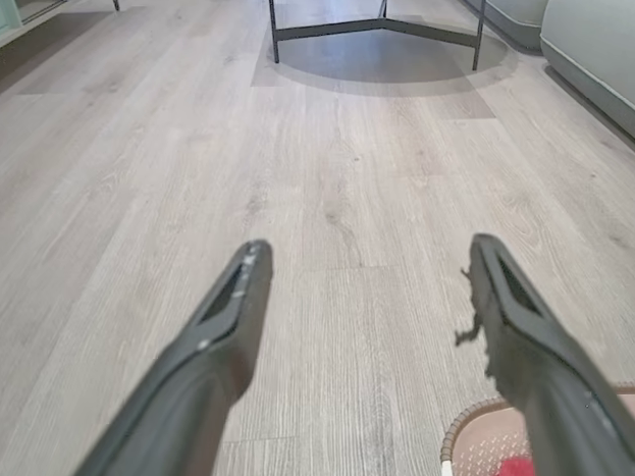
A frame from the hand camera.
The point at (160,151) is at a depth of 1.281 m.
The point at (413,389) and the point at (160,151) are 0.896 m apart.
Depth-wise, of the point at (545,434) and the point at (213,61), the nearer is the point at (545,434).
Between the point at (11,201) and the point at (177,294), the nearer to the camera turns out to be the point at (177,294).
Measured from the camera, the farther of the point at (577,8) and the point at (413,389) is the point at (577,8).
